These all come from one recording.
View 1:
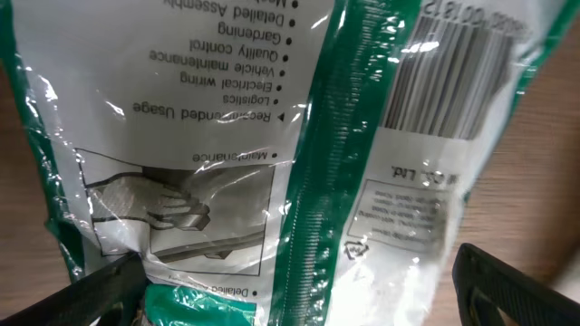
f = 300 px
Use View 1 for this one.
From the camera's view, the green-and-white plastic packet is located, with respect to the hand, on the left.
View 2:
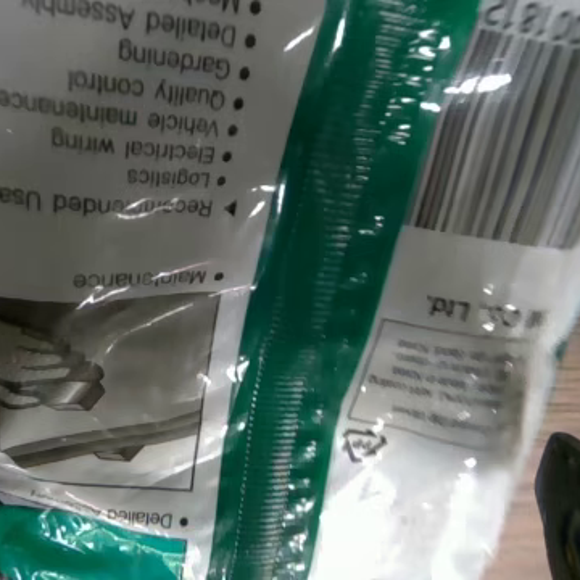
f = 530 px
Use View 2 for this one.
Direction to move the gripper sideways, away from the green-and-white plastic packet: right.
